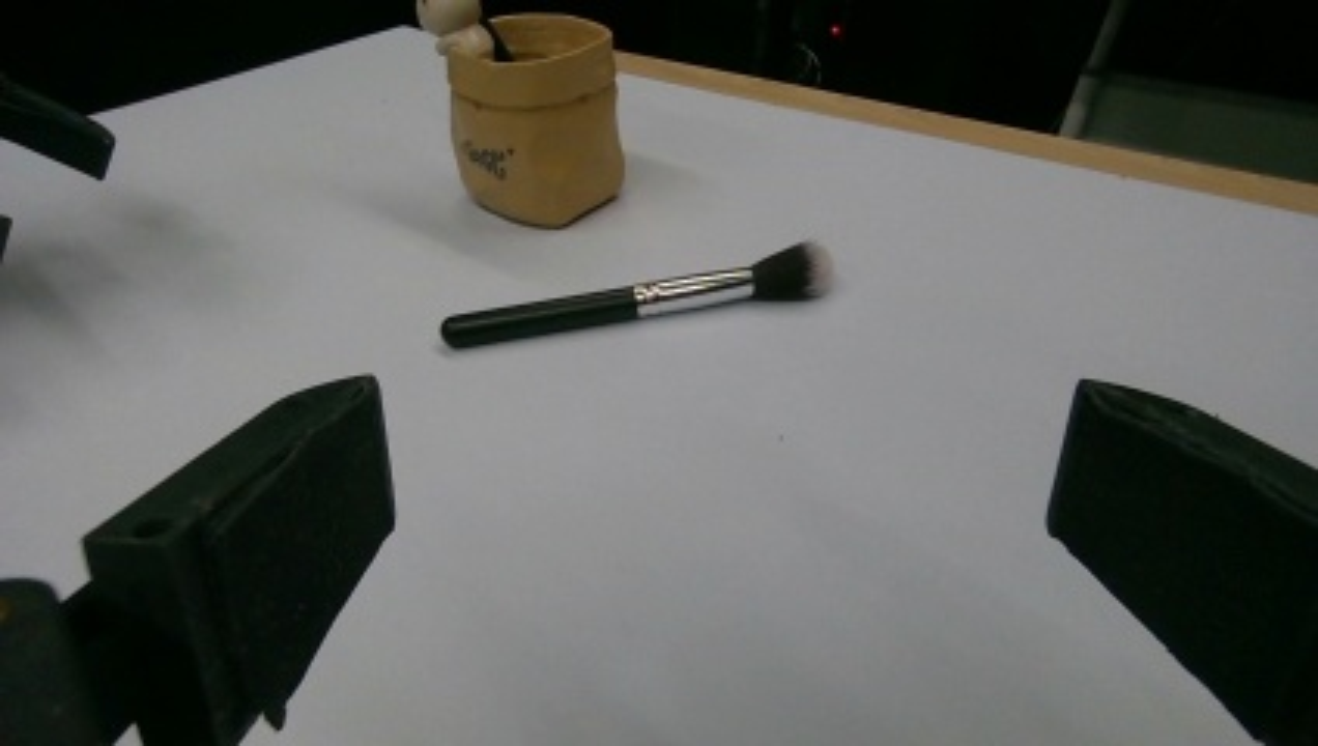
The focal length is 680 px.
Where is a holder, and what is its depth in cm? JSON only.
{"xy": [536, 128], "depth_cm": 29.1}
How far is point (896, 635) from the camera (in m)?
0.162
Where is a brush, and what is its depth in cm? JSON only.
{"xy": [635, 296], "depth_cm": 25.6}
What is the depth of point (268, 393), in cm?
24.1
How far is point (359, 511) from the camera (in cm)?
7.8
